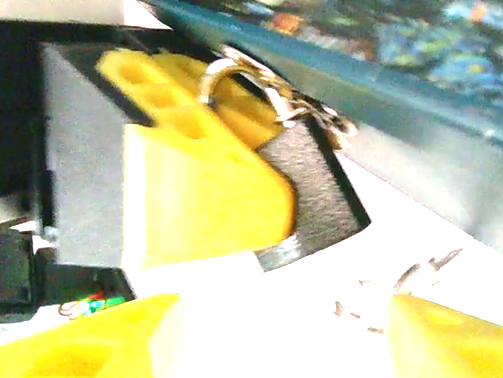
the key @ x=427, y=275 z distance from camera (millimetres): 194
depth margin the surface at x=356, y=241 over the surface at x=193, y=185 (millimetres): 126
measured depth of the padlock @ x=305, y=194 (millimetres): 104
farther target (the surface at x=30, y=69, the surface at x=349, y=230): surface at x=30, y=69
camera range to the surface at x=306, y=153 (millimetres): 102
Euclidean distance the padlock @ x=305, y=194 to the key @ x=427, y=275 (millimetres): 115
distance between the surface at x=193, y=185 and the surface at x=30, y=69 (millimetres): 63
